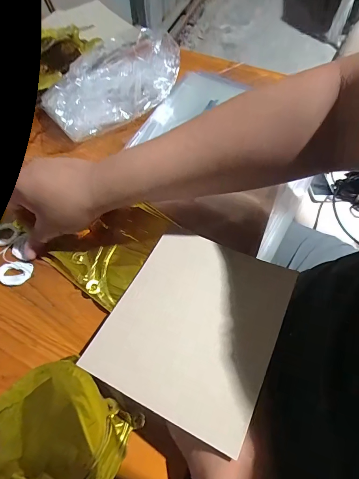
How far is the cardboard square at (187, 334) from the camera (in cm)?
31.7
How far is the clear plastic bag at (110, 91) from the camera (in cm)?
46.3
